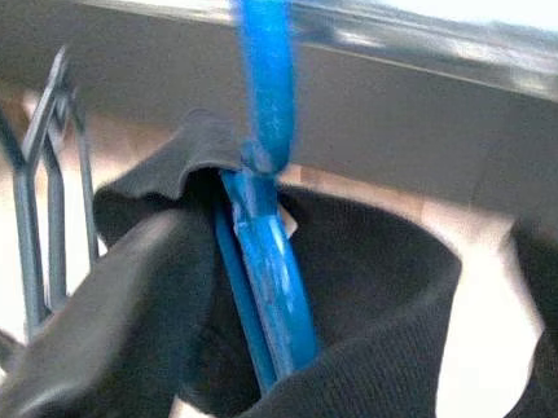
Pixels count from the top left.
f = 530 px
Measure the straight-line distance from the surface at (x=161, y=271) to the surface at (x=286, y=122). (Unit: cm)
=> 3.0 cm
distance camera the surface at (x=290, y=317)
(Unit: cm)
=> 11.1 cm
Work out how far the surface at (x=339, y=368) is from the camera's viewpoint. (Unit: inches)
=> 3.6 in
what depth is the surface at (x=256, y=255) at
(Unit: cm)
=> 11.7 cm
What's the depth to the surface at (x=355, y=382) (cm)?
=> 9.1 cm
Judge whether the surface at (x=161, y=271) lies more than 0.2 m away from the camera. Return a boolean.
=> false
